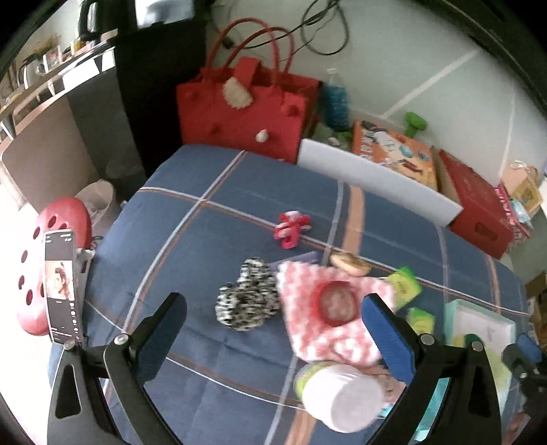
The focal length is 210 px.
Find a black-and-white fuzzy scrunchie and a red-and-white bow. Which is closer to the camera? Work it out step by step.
Black-and-white fuzzy scrunchie: pixel (248, 299), depth: about 21.3 cm
Red-and-white bow: pixel (290, 227), depth: about 27.6 cm
Depths: 21.3 < 27.6
Closer: black-and-white fuzzy scrunchie
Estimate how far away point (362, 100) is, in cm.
51.6
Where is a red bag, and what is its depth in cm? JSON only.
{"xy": [239, 112], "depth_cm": 38.8}
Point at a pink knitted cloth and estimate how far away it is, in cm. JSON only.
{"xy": [305, 333], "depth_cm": 21.0}
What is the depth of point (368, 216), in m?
0.337
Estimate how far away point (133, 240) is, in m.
0.261
